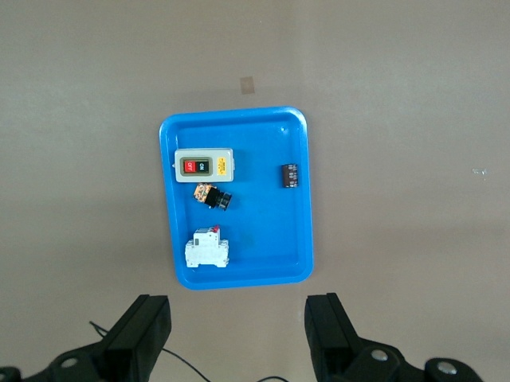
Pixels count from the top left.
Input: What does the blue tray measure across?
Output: 26.9 cm.
